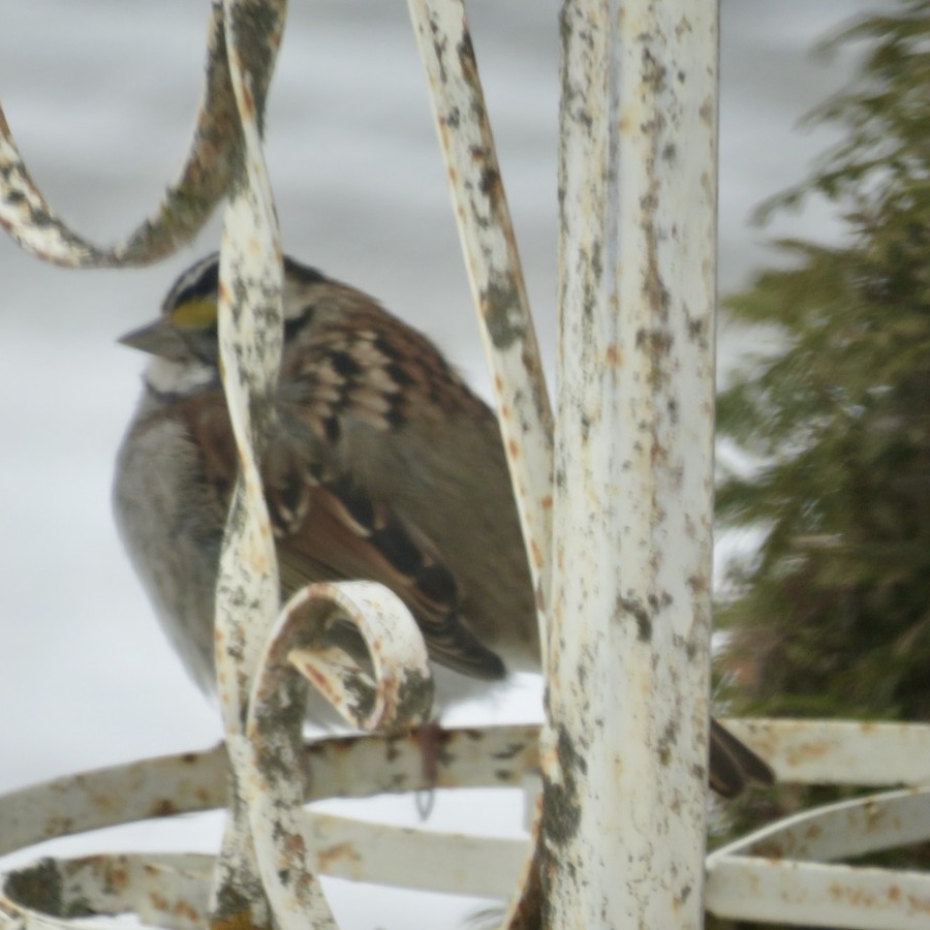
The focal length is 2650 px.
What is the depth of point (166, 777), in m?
0.367
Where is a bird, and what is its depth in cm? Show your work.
Pixel: (341, 486)
Edges: (123, 342), (768, 769)
Size in pixels = sqrt((768 - 123)**2 + (769 - 342)**2) = 774 px
Real size ~ 15.0 cm
Distance = focal length * real size / size in pixels = 2650 * 15.0 / 774 = 51.4 cm
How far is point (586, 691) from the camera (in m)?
0.281
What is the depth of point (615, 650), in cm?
27.9
